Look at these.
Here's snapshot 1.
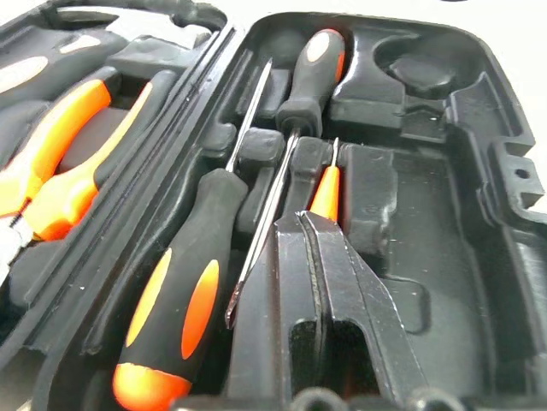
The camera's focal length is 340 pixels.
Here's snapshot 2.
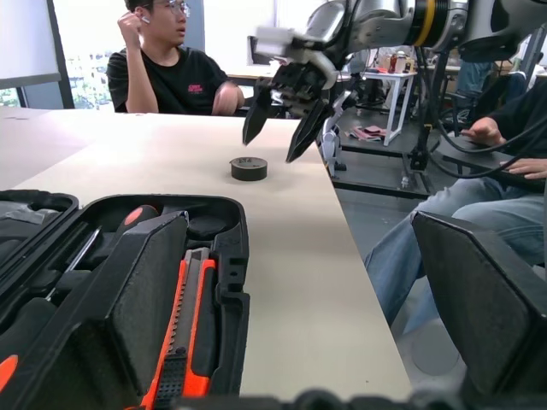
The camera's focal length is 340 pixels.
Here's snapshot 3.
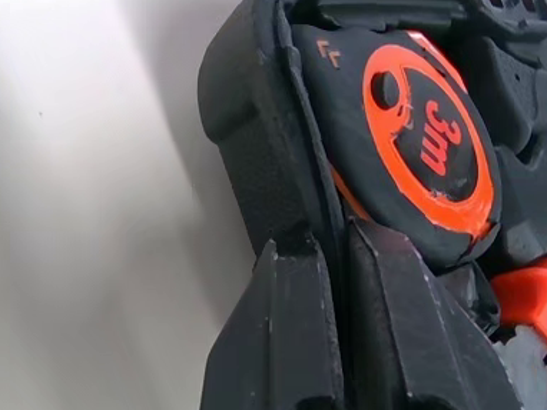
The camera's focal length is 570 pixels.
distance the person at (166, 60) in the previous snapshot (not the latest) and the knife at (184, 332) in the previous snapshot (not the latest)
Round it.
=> 112 cm.
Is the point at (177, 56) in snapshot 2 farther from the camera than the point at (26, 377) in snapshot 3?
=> Yes.
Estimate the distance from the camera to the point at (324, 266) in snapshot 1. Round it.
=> 7 cm.
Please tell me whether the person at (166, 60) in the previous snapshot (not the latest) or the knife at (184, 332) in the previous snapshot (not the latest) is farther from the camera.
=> The person.
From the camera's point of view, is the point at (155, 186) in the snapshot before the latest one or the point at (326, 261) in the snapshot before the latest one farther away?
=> The point at (155, 186) in the snapshot before the latest one.
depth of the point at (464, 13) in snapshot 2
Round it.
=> 32 cm.
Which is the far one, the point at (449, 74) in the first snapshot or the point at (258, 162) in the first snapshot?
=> The point at (449, 74) in the first snapshot.
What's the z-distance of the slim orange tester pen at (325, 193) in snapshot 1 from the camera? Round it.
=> 13 cm.
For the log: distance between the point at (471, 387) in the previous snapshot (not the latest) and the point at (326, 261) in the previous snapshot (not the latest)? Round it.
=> 22 cm.
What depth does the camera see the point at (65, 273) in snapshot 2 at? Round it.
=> 22 cm.
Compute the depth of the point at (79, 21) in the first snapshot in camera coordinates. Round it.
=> 22 cm.
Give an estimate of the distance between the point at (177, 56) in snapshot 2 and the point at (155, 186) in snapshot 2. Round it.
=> 90 cm.
